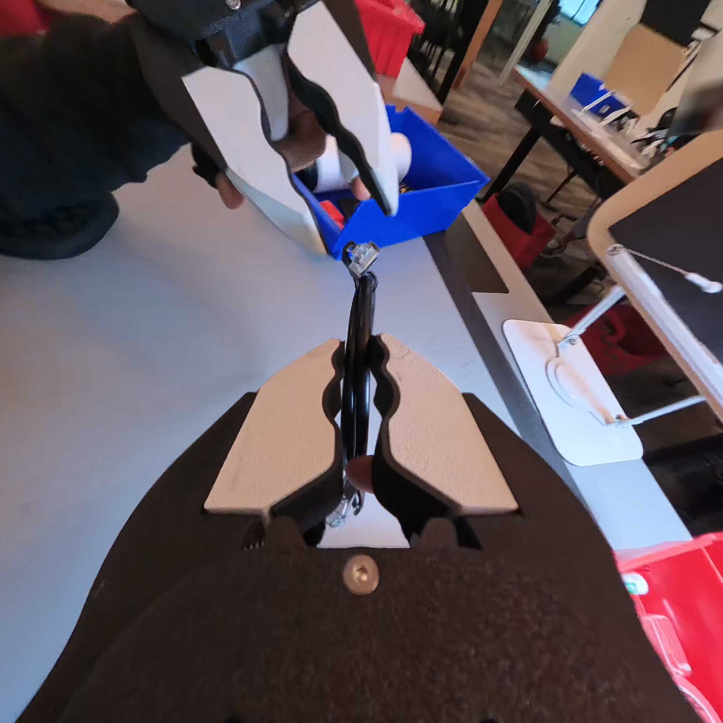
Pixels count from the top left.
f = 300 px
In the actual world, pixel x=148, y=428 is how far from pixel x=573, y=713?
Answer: The vector from pixel x=148, y=428 to pixel x=573, y=713 has a length of 11.6 in.
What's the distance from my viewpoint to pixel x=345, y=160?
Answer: The camera sees pixel x=345, y=160 at a depth of 7.3 in.
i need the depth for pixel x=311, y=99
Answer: The distance between the lens and pixel x=311, y=99 is 5.7 in.
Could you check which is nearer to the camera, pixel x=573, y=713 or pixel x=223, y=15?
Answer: The nearer to the camera, of pixel x=573, y=713 and pixel x=223, y=15, is pixel x=573, y=713.
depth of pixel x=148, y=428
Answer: The picture puts pixel x=148, y=428 at a depth of 9.9 in.
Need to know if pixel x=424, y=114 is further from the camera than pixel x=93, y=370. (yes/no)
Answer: Yes
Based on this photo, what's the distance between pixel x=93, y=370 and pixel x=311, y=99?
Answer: The straight-line distance between pixel x=93, y=370 and pixel x=311, y=99 is 10.6 in.
